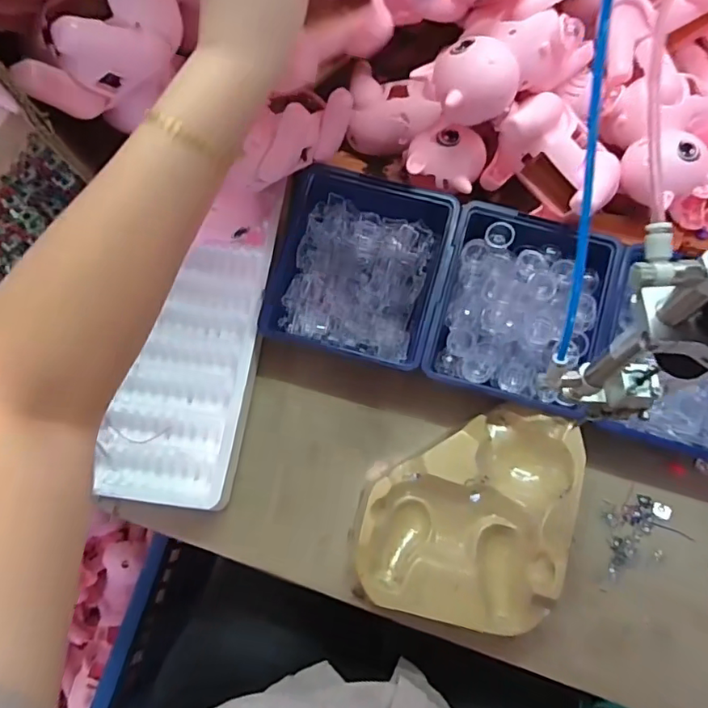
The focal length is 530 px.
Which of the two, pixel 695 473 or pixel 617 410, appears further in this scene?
pixel 695 473

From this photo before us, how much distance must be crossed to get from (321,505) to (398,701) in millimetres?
157

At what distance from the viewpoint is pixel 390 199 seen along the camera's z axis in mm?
495

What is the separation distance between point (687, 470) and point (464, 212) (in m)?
0.306

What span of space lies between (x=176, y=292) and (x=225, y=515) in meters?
0.215

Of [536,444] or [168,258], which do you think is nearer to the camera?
[168,258]

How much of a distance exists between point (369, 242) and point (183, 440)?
0.250 meters

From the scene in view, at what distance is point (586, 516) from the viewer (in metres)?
0.467

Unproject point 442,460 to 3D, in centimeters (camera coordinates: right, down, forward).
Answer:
(7.2, 8.7, 43.2)

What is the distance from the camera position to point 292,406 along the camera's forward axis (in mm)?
486

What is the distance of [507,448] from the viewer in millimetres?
464

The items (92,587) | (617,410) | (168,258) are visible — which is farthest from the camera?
(92,587)

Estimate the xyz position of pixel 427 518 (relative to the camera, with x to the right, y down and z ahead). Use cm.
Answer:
(6.2, 13.9, 44.6)

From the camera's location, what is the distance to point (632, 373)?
29.6cm

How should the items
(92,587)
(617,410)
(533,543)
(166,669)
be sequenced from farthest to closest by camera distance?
(92,587) → (166,669) → (533,543) → (617,410)

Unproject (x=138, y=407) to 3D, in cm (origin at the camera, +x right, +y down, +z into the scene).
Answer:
(-19.3, 4.8, 47.4)

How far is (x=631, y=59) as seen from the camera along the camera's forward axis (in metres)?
0.485

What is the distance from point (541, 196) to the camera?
478mm

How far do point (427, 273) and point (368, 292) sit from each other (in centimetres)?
5.8

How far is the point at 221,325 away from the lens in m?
0.505

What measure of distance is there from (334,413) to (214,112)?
0.288m

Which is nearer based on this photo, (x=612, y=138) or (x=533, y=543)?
(x=533, y=543)

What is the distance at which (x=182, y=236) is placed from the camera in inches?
10.77
